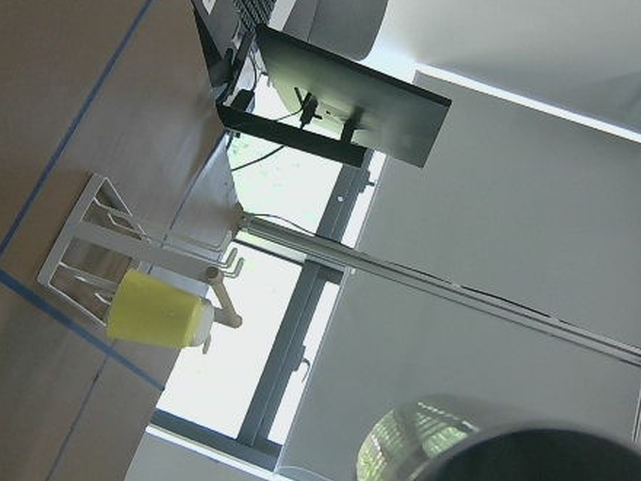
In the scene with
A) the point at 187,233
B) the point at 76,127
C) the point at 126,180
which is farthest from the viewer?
the point at 187,233

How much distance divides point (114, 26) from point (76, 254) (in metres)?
0.260

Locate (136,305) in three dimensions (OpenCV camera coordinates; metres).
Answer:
(-0.190, 0.067, 0.699)

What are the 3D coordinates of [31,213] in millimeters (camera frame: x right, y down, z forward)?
(-276, -26, 643)

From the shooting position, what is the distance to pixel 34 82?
0.572 metres

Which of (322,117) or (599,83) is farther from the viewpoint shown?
(599,83)

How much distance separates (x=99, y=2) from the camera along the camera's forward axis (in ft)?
2.049

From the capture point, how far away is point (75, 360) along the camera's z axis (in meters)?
0.878

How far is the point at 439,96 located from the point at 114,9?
1.677 feet

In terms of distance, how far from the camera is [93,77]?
2.188ft

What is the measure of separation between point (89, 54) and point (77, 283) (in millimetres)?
285

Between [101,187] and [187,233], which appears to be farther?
[187,233]

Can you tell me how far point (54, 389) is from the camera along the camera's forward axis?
33.18 inches

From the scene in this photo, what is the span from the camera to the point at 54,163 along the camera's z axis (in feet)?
2.139

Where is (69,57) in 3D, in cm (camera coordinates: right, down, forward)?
(-23.0, -16.7, 60.9)

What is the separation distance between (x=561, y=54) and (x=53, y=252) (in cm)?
234.1

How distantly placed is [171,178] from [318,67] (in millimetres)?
285

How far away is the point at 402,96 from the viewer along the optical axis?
102.5 cm

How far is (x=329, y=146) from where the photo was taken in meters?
1.247

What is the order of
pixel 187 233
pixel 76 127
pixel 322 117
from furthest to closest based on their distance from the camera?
pixel 322 117, pixel 187 233, pixel 76 127

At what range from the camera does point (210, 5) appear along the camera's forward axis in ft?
3.246

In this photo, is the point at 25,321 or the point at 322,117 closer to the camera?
the point at 25,321

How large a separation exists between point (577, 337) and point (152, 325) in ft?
3.243
